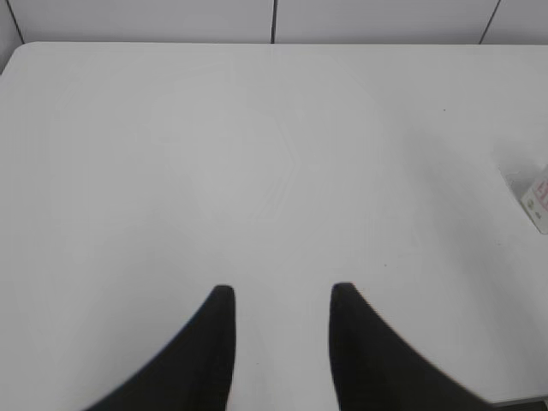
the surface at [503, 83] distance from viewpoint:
63.8 cm.
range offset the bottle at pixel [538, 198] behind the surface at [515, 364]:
9.7 cm.
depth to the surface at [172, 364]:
8.0 cm.
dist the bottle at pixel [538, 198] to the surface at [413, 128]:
16.9 cm.
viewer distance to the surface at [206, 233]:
41.7 cm.
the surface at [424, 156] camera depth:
51.6 cm.
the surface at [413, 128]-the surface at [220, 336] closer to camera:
The surface at [220, 336].
